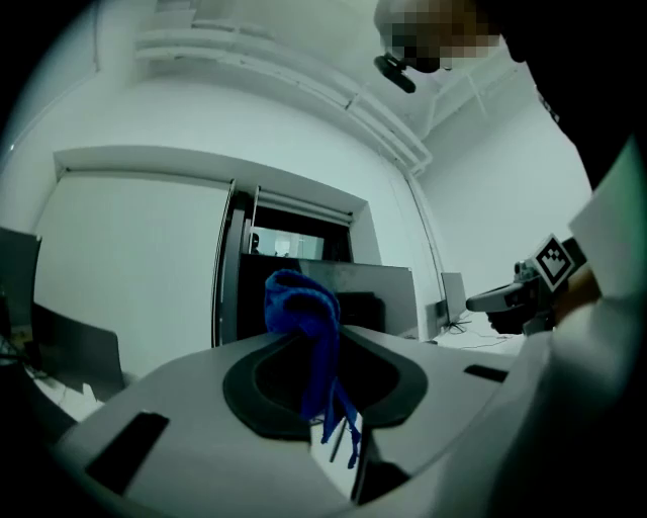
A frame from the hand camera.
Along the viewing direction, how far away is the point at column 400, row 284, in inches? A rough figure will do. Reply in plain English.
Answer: From the viewpoint of this photo, the point at column 400, row 284 is 20 inches away.
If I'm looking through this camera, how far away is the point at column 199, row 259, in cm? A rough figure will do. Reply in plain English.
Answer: From the lens, the point at column 199, row 259 is about 54 centimetres away.
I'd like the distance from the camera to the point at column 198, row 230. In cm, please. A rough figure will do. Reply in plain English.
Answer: The distance from the camera to the point at column 198, row 230 is 57 centimetres.
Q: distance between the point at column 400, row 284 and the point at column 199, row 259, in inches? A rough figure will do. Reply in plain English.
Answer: A straight line from the point at column 400, row 284 to the point at column 199, row 259 would be 31 inches long.
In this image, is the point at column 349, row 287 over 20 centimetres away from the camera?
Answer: yes
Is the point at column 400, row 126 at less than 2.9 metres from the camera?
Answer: yes
